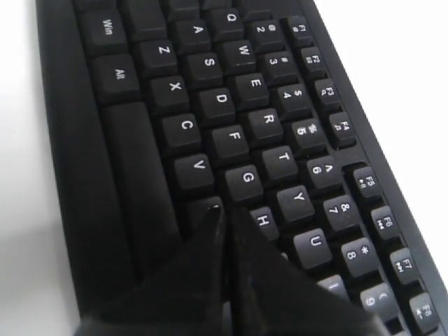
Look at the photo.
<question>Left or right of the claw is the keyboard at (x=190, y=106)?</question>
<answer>Left</answer>
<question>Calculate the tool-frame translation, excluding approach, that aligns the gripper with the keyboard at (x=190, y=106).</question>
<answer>Left: 1.6 centimetres / up: 4.0 centimetres</answer>
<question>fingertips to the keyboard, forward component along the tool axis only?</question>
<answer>About 5.1 centimetres</answer>
